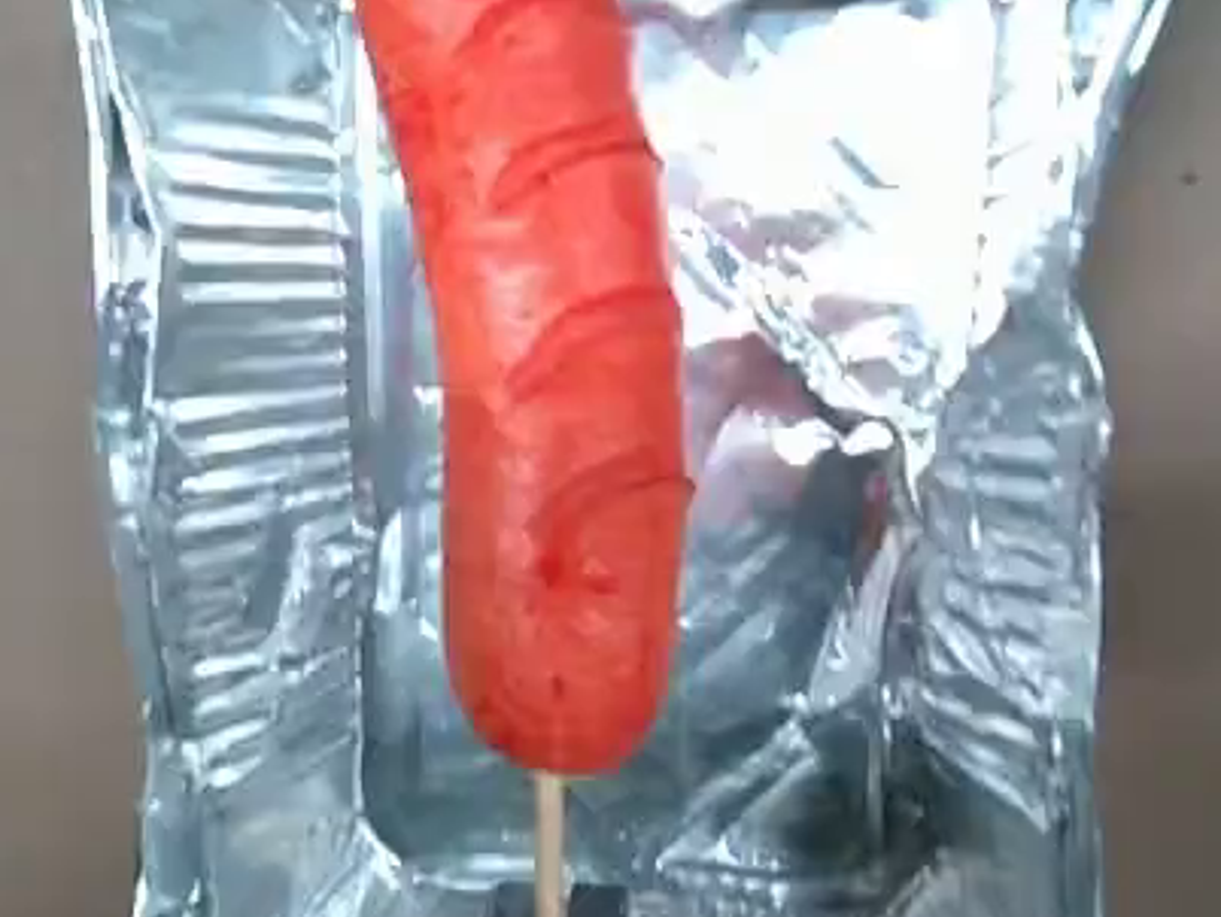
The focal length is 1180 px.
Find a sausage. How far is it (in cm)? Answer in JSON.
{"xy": [487, 10], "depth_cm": 9.9}
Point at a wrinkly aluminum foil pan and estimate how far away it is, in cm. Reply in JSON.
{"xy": [894, 19], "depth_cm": 17.4}
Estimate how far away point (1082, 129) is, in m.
0.148
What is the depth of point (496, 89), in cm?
9.9
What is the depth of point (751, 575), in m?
0.200
